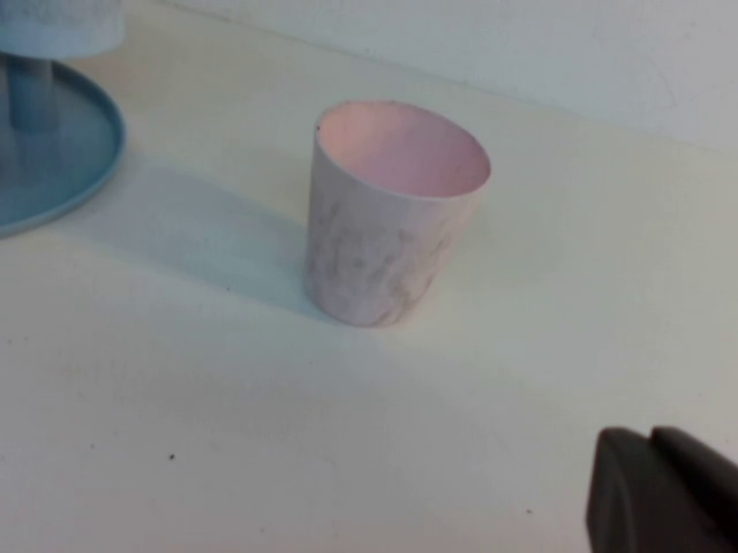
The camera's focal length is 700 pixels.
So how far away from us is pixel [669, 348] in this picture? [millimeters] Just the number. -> 391
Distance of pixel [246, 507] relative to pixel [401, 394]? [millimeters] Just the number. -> 90
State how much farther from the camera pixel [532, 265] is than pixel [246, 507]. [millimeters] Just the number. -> 164
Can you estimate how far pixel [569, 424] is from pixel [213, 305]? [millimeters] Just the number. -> 174
